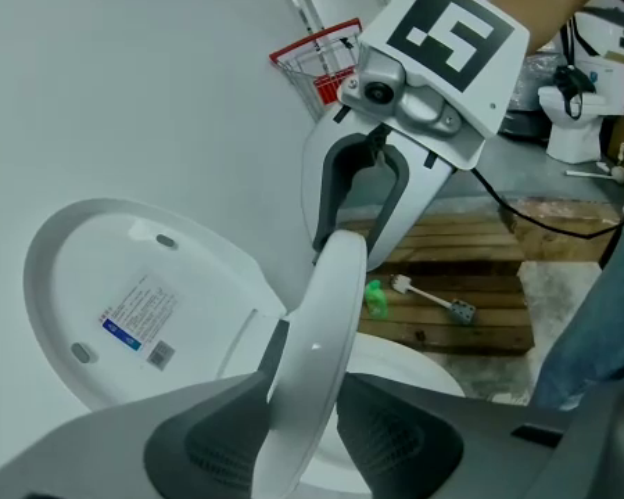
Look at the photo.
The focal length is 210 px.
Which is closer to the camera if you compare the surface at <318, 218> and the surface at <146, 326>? surface at <318, 218>
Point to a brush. <434, 301>
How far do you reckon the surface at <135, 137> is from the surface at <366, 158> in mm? 540
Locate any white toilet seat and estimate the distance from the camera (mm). <323, 323>, 74 mm
